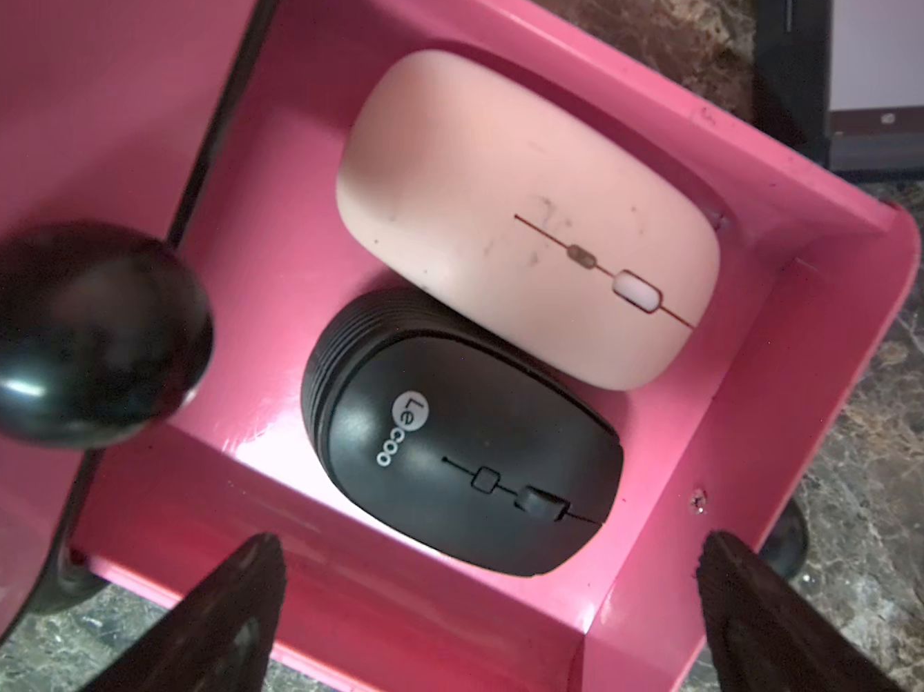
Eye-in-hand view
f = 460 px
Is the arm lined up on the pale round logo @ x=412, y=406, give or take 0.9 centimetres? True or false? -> False.
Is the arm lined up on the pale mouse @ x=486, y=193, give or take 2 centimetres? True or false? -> False.
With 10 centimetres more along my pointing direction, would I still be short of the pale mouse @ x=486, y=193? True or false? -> False.
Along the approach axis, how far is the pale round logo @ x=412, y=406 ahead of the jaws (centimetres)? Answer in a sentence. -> Looking down the gripper's axis, the fingertips are behind the pale round logo @ x=412, y=406 by 3.7 centimetres.
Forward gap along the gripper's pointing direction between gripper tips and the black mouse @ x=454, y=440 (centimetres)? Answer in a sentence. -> The approach-axis offset between the TCP and the black mouse @ x=454, y=440 is 3.5 centimetres.
